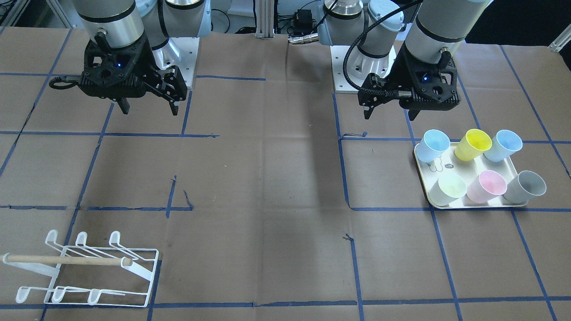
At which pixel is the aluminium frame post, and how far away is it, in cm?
(265, 8), 108.7 cm
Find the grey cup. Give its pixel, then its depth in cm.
(528, 185), 87.9 cm
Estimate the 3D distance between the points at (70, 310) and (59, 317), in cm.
2.3
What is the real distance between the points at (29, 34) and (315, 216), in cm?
124.0
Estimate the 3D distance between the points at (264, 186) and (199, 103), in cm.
37.7
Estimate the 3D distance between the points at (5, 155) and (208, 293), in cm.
72.6
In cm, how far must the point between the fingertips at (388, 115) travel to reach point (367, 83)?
10.8
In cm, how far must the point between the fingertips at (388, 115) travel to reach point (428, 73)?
16.8
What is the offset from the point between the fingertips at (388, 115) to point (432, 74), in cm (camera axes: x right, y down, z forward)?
0.9, -3.4, -16.8
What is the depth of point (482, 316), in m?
0.75
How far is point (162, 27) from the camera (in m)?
0.93
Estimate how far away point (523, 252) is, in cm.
83.1
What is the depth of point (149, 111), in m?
1.00
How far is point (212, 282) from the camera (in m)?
0.75
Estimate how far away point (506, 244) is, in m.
0.84
